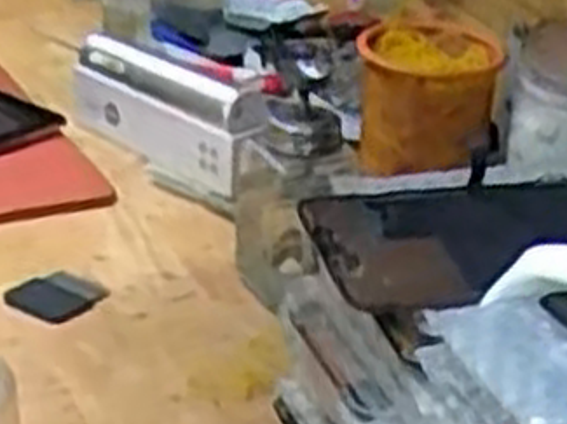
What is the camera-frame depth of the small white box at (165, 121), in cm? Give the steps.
Edge pixels: (73, 77), (236, 152)
Actual size parallel to the image plane: about 11.4 cm
Size in pixels = sqrt((236 - 73)^2 + (152 - 77)^2) = 179 px
Focal length: about 1320 px
Distance = focal length * actual size / size in pixels = 1320 * 11.4 / 179 = 84.1 cm
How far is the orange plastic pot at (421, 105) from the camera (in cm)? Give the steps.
Edge pixels: (429, 18), (429, 171)
Actual size parallel to the image plane: about 9.4 cm
Size in pixels = 171 - 18 = 153 px
Distance = focal length * actual size / size in pixels = 1320 * 9.4 / 153 = 81.1 cm
